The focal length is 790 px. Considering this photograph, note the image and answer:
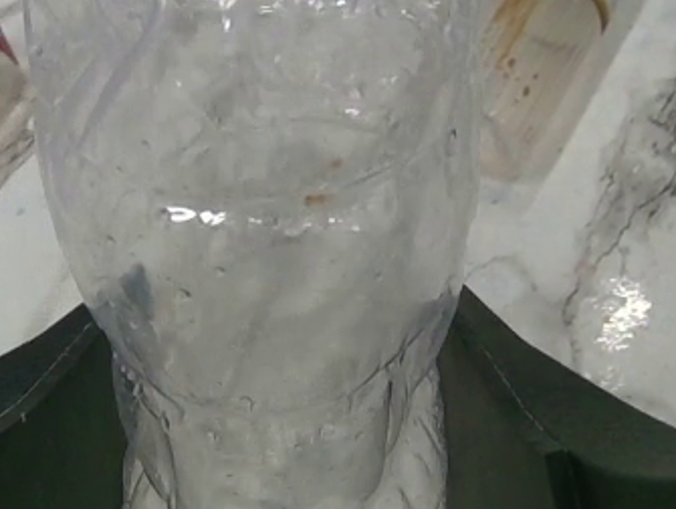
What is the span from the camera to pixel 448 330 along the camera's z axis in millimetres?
127

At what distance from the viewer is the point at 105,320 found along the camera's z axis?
0.12 m

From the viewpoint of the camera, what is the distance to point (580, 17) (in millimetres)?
322

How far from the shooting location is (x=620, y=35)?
1.177ft

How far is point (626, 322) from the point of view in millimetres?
301

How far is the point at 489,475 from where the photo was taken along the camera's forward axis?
0.327ft

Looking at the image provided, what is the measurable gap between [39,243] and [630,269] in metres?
0.27

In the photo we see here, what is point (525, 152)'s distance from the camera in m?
0.33

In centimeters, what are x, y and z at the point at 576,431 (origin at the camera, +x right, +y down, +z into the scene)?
(2.4, 1.8, 8.1)

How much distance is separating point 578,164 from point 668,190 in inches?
1.48

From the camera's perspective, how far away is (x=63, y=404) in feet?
0.32

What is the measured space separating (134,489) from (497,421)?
0.07 m

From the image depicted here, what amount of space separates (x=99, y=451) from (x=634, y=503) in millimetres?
80

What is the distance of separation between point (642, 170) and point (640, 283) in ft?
0.17

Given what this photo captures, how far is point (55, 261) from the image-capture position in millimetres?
383

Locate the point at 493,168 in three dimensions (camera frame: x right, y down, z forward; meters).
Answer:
(0.066, -0.037, 0.337)

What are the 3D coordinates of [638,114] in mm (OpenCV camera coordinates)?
(129, -61, 338)
